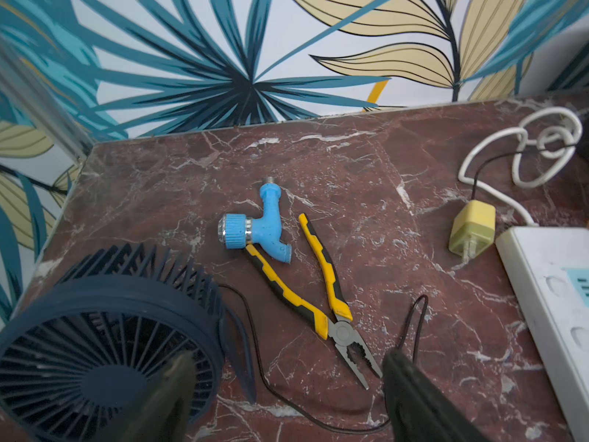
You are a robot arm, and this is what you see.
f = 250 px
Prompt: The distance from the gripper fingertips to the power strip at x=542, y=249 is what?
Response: 29.6 cm

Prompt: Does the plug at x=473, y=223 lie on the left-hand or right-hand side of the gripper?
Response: Right

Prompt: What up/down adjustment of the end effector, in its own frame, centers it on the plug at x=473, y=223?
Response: Down: 2.9 cm

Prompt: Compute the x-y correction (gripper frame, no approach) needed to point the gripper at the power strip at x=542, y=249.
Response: Right: 25.4 cm; down: 4.7 cm

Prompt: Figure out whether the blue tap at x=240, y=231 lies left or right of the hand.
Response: Left

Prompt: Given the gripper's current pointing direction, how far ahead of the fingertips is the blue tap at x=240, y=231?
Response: 17.5 cm

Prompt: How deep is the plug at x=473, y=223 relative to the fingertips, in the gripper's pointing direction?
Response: 16.1 cm

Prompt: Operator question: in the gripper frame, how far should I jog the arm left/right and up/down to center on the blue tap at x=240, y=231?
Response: Left: 5.1 cm; down: 4.5 cm

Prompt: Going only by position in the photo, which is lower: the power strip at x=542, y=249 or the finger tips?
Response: The finger tips

